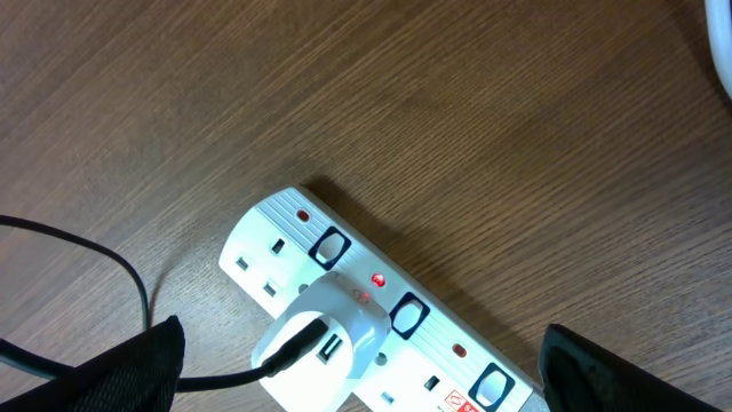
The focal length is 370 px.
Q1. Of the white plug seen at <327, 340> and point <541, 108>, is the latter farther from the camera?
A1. yes

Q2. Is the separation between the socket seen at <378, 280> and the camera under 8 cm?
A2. no

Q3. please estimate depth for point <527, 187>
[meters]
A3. ~0.195 m

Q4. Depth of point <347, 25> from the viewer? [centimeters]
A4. ~21.6 cm

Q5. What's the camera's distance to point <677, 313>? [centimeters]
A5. ~18.0 cm

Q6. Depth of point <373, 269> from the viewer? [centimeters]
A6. ~19.9 cm

